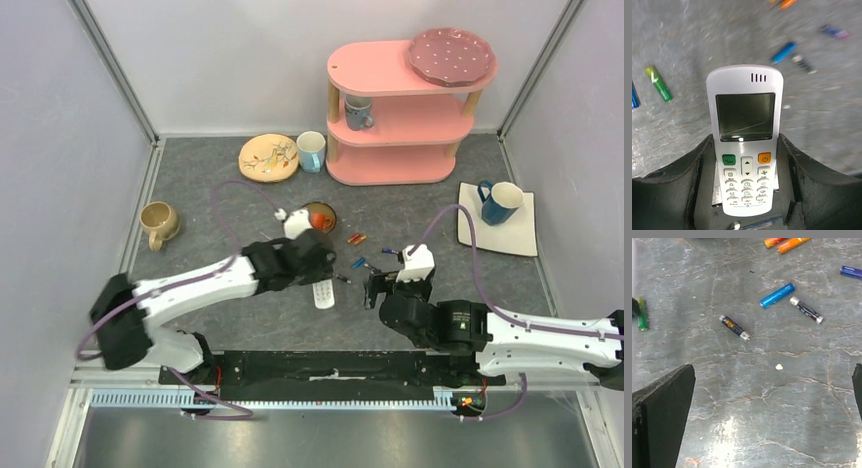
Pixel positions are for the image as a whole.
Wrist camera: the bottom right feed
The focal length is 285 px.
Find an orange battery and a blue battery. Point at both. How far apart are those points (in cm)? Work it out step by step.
Orange battery: pixel (794, 241), depth: about 33.3 cm
Blue battery: pixel (777, 294), depth: about 31.7 cm
Difference across the image: about 6.9 cm
Depth difference = 33.3 - 31.7 = 1.6 cm
Distance = sqrt(difference across the image^2 + depth difference^2) = sqrt(6.9^2 + 1.6^2) = 7.1 cm
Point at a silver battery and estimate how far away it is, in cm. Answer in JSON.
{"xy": [805, 309], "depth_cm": 30.7}
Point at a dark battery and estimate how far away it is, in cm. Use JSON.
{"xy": [733, 327], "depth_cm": 31.4}
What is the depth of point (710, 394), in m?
0.307
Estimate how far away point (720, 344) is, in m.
0.321
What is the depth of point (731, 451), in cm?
28.7
